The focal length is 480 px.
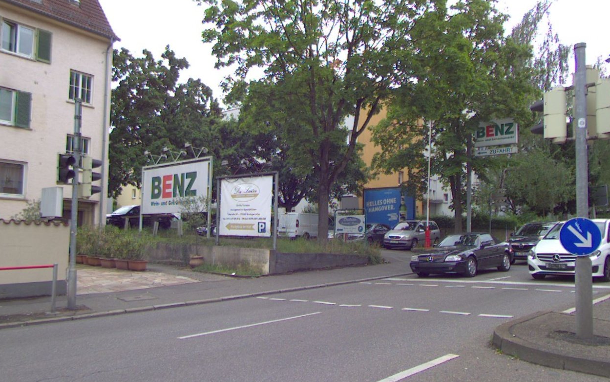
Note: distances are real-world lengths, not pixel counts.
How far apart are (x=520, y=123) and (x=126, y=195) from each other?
5509cm

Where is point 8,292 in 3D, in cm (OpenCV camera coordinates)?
(-650, 213, 992)

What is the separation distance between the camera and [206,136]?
88.4 feet

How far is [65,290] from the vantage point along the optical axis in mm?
9220

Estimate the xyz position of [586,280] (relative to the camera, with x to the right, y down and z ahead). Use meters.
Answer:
(6.63, 2.06, 12.08)

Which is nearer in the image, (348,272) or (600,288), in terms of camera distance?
(600,288)

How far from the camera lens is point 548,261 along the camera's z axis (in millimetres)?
13112

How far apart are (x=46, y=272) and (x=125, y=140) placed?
1902 centimetres

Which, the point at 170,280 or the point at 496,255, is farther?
the point at 496,255

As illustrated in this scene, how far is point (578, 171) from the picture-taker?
121 feet

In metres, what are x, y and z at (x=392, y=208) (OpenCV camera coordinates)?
(5.57, 1.11, 31.88)

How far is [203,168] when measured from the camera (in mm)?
18364

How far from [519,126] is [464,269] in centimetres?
1630

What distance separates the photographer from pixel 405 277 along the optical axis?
46.2ft

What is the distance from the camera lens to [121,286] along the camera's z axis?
11.8 metres

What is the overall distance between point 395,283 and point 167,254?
377 inches

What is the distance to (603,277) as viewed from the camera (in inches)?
506

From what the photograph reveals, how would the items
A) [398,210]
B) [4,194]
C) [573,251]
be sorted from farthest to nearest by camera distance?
[398,210], [4,194], [573,251]

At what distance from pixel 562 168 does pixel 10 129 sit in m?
33.0

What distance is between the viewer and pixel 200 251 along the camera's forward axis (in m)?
16.9

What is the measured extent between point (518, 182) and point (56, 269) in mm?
38044

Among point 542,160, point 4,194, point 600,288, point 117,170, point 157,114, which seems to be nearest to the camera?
point 600,288

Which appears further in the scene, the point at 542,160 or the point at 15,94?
the point at 542,160
